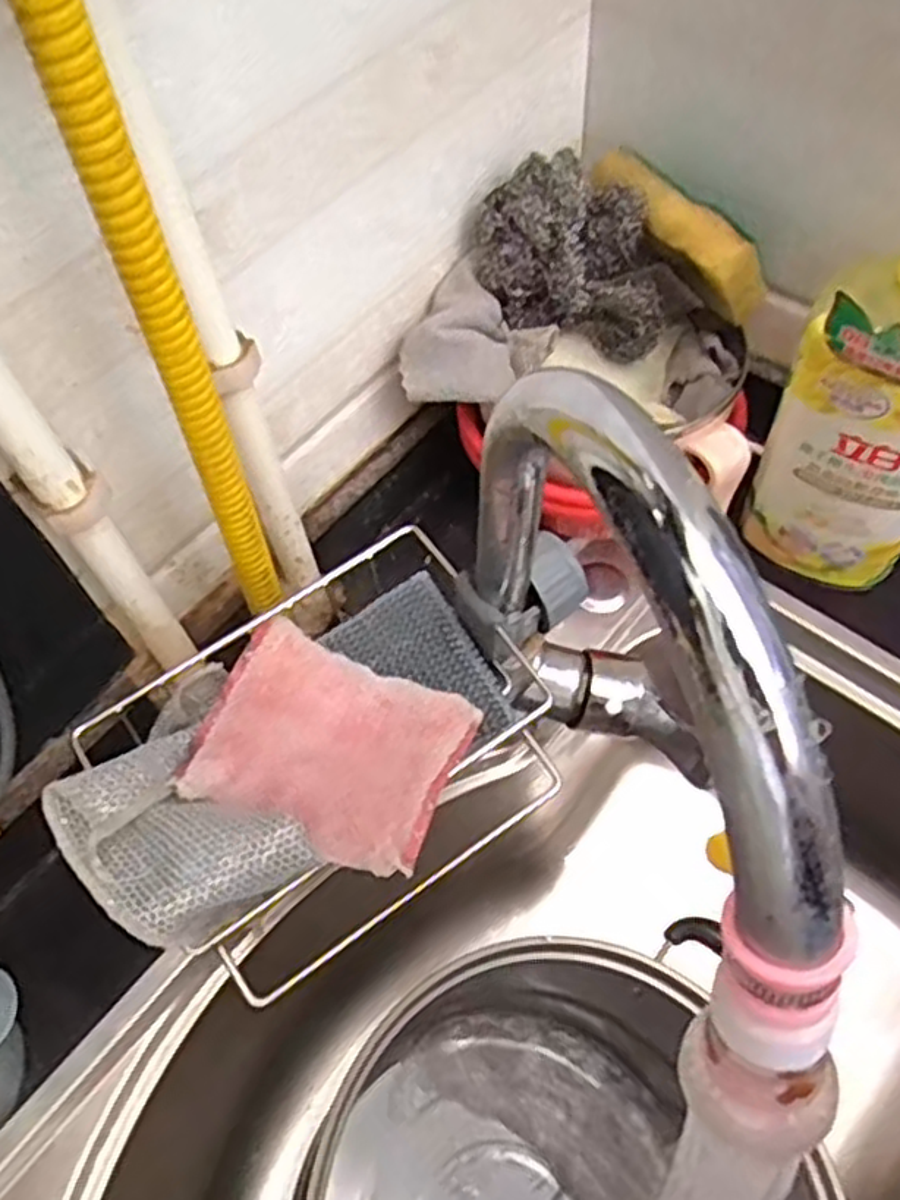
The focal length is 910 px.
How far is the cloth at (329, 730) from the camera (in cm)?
37.5
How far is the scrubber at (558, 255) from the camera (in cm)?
52.3
